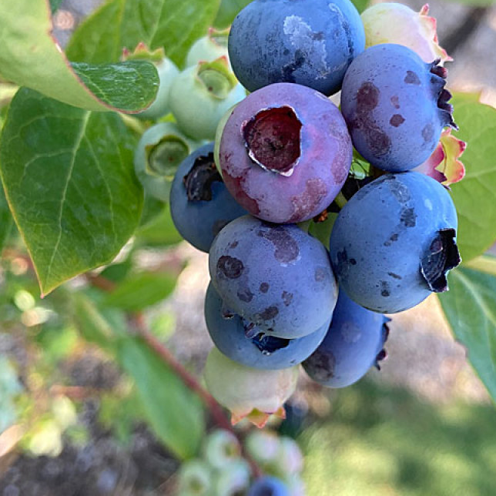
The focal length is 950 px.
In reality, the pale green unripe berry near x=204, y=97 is 0.4in wide.
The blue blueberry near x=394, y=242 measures 0.6in across.
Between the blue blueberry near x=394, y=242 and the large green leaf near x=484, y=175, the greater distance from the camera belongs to the large green leaf.
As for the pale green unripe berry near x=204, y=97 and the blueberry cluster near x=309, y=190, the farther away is the pale green unripe berry.
